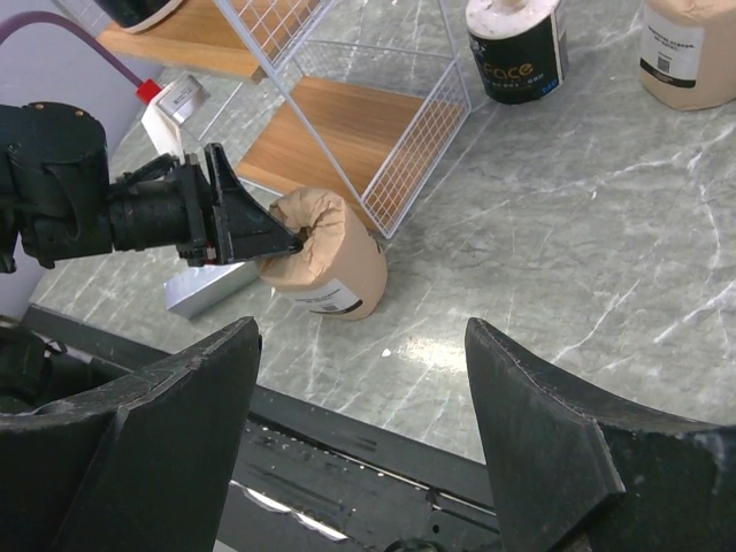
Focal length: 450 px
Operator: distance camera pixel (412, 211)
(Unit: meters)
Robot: 0.532 meters.
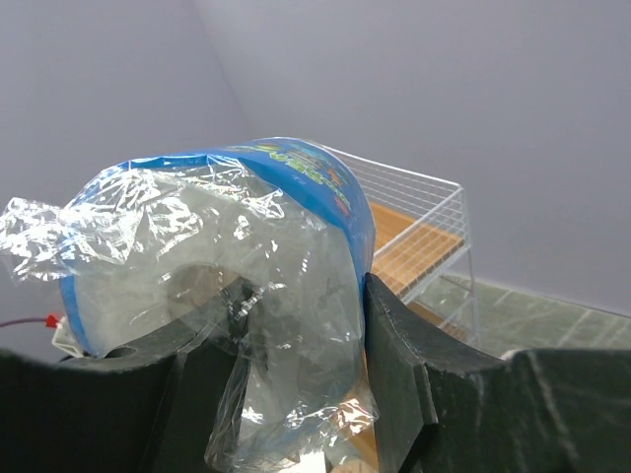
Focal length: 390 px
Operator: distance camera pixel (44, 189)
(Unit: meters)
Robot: 0.790 meters.
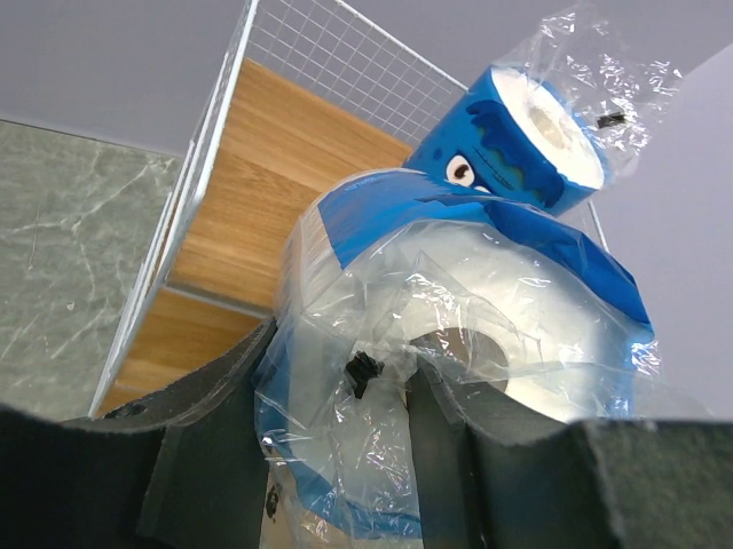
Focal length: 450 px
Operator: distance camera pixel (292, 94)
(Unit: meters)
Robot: 0.323 meters.
